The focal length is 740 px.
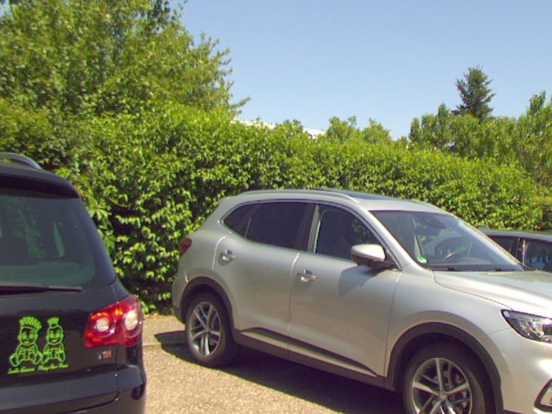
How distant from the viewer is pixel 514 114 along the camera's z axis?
795 inches

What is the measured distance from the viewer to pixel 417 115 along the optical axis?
2015cm

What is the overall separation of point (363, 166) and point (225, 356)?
5.08 meters

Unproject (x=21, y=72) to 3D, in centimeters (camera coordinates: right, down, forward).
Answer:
(-353, -179, 1045)

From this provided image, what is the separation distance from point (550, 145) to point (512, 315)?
45.1 ft

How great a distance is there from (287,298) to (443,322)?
156 centimetres

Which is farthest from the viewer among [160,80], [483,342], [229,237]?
[160,80]

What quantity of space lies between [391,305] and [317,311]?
745mm

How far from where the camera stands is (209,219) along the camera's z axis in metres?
7.34

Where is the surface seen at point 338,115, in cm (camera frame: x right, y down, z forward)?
(414, -573, 4859)

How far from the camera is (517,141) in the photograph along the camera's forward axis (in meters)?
17.7

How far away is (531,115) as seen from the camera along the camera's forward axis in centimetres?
1819

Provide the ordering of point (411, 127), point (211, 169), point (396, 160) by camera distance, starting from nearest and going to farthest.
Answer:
point (211, 169) → point (396, 160) → point (411, 127)

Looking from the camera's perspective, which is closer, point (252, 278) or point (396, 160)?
point (252, 278)

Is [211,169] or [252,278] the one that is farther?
[211,169]

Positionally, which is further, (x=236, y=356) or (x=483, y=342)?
(x=236, y=356)

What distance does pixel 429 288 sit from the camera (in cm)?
504

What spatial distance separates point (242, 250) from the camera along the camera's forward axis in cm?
655

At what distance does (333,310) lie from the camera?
5.64 metres

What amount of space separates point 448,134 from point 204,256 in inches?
582

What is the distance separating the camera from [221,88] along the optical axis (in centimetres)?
1404

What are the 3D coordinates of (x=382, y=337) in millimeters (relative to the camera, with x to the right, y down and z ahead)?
(770, 909, 5263)

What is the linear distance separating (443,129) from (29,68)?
44.9 ft
